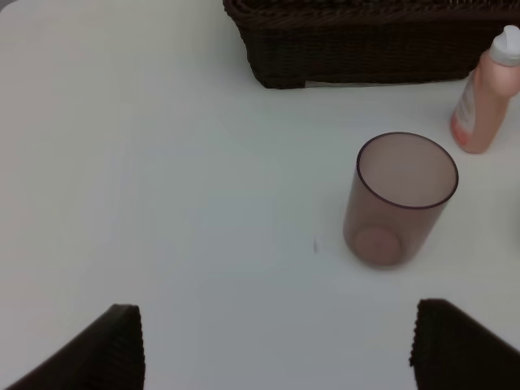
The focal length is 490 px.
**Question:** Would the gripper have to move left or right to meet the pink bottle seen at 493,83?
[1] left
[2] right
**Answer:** 2

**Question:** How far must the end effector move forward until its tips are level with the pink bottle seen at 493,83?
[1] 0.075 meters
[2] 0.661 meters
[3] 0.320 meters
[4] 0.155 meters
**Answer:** 3

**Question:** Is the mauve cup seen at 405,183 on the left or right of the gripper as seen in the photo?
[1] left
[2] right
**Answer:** 2

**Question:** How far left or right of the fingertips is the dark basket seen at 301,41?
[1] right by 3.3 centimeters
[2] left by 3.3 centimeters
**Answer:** 1

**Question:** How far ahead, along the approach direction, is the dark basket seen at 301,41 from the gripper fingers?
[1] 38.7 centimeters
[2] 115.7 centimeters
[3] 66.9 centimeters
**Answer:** 1

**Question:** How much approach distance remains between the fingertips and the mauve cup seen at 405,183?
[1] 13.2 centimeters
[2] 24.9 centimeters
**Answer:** 2

